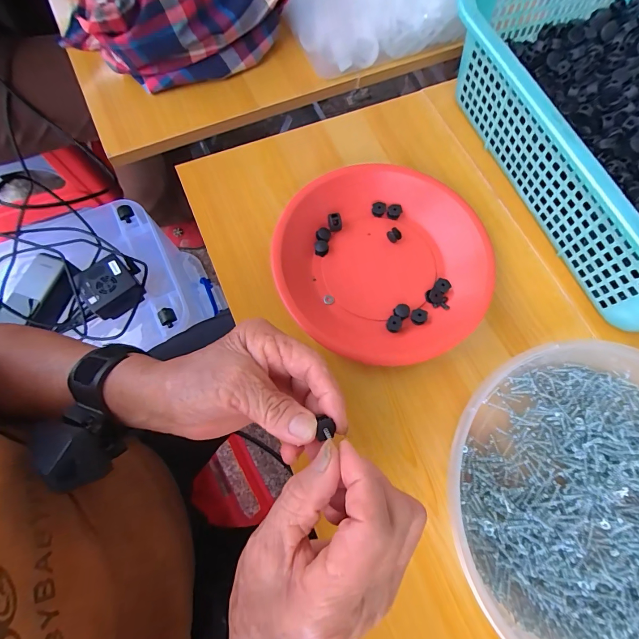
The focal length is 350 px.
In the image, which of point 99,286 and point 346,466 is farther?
point 99,286

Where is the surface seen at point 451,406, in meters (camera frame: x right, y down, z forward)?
(0.112, 0.074, 0.295)

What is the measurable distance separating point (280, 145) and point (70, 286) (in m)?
0.41

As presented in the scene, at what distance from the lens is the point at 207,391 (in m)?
0.20

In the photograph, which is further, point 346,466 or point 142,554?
point 142,554

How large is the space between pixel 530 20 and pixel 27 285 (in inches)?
29.53

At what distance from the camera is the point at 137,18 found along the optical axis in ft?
1.04

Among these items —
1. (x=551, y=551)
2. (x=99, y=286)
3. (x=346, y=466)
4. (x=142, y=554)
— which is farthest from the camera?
(x=99, y=286)

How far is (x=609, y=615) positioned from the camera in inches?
9.49

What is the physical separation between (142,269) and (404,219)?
0.44 meters

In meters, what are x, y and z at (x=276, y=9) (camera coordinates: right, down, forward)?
(-0.047, -0.342, 0.384)

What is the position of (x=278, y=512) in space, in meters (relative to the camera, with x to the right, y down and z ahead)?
(-0.020, 0.096, 0.173)

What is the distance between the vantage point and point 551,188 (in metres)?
0.31

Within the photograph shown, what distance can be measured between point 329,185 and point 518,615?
0.37 metres

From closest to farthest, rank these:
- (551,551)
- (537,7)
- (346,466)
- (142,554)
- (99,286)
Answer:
(346,466) < (551,551) < (142,554) < (537,7) < (99,286)

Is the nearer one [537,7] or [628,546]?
[628,546]

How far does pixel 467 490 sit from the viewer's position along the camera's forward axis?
0.26 metres

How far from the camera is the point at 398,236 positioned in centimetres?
33.7

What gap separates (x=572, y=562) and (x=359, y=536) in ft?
0.69

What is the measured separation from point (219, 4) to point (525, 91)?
304 mm

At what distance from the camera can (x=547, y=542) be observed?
0.25 metres

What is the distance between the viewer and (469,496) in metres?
0.26

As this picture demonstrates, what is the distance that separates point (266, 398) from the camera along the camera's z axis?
204mm
